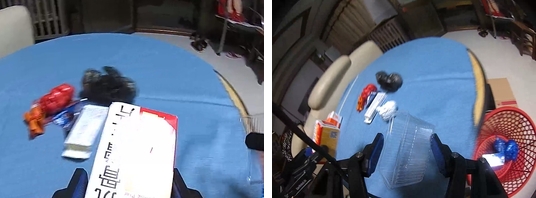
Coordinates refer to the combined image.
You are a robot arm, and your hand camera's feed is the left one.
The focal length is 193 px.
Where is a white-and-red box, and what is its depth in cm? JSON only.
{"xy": [135, 169], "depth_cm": 9.8}
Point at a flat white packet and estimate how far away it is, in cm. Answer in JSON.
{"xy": [84, 131], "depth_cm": 32.6}
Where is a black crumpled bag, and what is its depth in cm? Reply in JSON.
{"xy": [109, 85], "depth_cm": 36.8}
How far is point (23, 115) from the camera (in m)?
0.38
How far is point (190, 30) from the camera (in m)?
2.56
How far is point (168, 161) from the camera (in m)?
0.10
